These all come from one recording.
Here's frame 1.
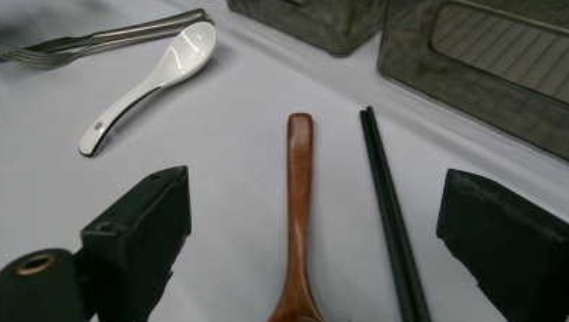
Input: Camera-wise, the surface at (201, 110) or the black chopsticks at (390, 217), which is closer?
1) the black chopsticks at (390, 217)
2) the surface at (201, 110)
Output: 1
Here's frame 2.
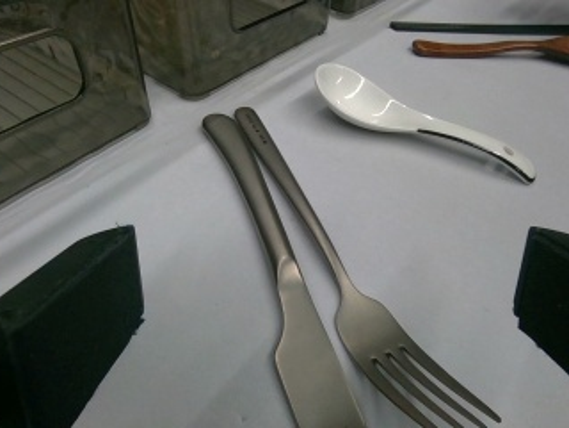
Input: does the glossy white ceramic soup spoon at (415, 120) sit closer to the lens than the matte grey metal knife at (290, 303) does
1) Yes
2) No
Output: 2
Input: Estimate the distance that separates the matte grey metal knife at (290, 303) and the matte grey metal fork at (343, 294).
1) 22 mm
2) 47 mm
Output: 1
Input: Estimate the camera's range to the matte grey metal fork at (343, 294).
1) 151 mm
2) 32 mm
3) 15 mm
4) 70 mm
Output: 1
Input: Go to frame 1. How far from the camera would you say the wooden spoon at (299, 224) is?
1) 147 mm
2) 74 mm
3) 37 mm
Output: 1
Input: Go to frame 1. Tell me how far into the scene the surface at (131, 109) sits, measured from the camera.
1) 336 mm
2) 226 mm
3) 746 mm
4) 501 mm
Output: 2
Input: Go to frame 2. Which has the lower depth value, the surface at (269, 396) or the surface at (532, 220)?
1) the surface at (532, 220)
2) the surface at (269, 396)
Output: 2
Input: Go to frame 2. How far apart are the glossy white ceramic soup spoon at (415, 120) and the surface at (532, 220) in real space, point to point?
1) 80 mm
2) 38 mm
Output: 1
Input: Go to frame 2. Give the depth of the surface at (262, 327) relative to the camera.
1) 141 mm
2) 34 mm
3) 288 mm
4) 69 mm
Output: 1
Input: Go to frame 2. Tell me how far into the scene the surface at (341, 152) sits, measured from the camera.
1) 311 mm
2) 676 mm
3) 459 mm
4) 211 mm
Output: 4
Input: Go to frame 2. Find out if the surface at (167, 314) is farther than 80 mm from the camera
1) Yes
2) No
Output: 1
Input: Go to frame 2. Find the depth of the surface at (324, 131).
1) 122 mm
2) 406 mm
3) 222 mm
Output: 3
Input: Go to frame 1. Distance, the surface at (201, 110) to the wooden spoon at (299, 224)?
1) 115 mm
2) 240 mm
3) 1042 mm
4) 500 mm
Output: 1
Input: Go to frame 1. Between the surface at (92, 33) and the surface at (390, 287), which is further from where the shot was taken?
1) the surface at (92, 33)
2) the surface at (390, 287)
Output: 1
